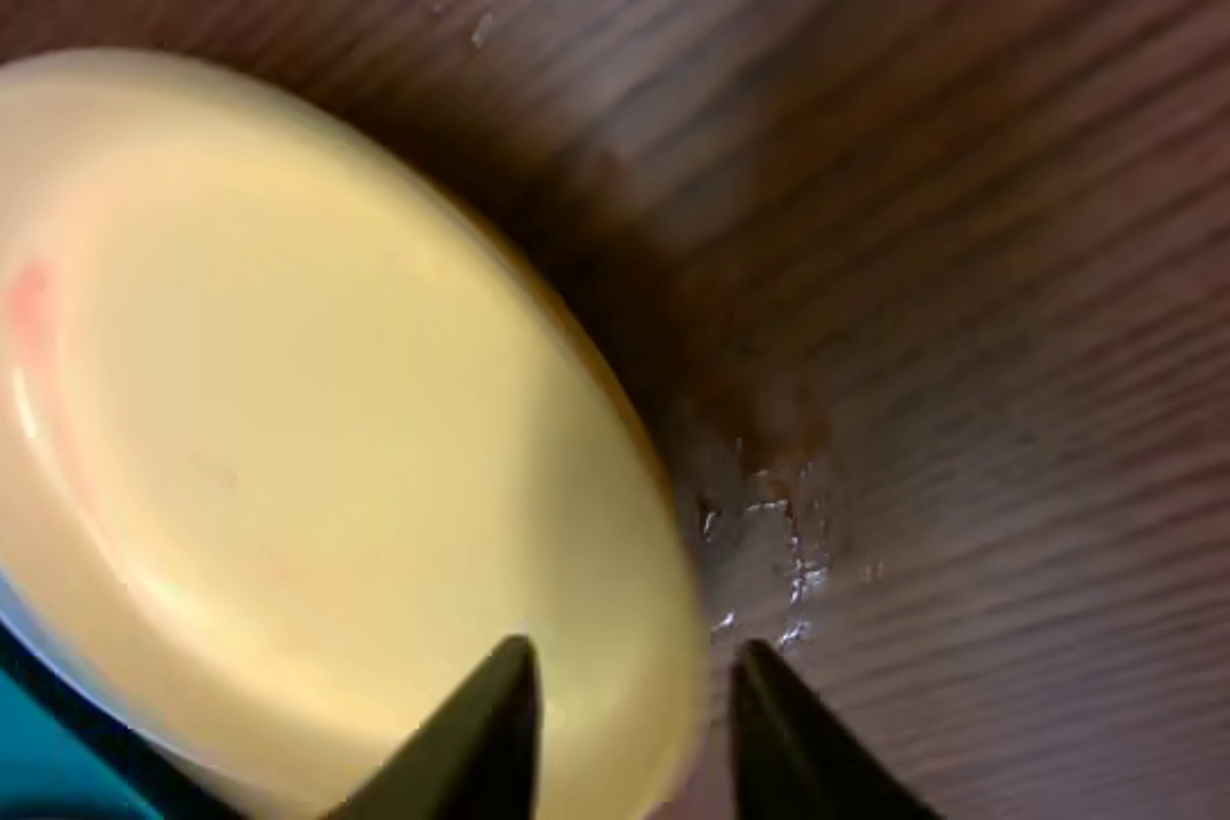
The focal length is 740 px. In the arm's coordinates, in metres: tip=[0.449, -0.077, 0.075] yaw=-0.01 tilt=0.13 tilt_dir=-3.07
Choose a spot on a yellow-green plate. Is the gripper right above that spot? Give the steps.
Yellow-green plate: pixel (251, 411)
Spot straight below the gripper: (677, 415)
Gap right in the picture ≈ -0.091 m
Gap up in the picture ≈ 0.003 m
Picture right, in the arm's axes = (cos(yaw), sin(yaw)) = (cos(-0.01), sin(-0.01)) = (1.000, -0.010)
Picture up, in the arm's axes = (-sin(yaw), cos(yaw)) = (0.010, 1.000)
Move = gap right * picture right + gap up * picture up = -0.091 * (1.000, -0.010) + 0.003 * (0.010, 1.000) = (-0.091, 0.004) m
Target = tip + move = (0.449, -0.077) + (-0.091, 0.004) = (0.358, -0.073) m
Distance to move = sqrt((-0.091)^2 + 0.004^2) = 0.091 m
Lined up (within 0.02 m)? 0.091 >= 0.02, so no
